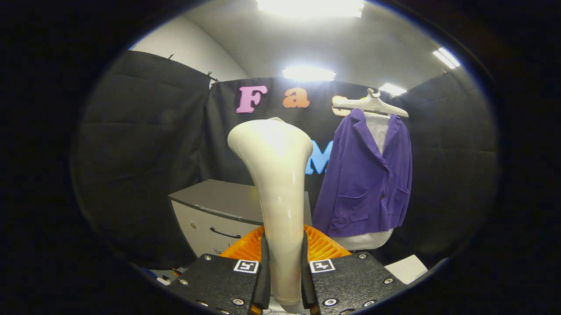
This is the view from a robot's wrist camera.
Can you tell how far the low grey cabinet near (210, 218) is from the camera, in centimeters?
It's roughly 39.4 cm from the lens.
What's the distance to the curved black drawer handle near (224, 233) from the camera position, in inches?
15.5 in from the camera.
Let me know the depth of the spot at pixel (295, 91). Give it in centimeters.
Roughly 113.3 cm.
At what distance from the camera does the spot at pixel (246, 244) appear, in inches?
3.6 in from the camera.
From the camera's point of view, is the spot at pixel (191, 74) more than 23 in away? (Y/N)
Y
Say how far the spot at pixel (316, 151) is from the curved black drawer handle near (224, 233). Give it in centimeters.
The distance is about 92.3 cm.
